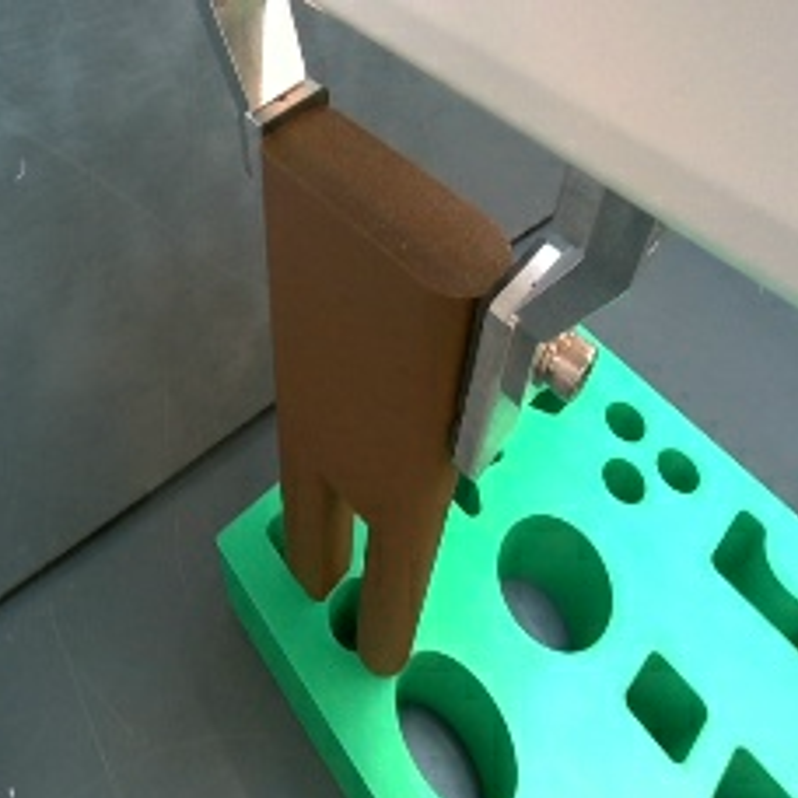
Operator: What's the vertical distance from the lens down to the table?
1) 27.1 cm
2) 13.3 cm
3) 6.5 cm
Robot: 1
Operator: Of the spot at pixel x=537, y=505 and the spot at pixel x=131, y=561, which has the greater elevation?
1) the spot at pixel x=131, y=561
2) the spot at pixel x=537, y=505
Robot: 2
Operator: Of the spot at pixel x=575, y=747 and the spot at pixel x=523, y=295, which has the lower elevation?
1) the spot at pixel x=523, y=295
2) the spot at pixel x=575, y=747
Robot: 2
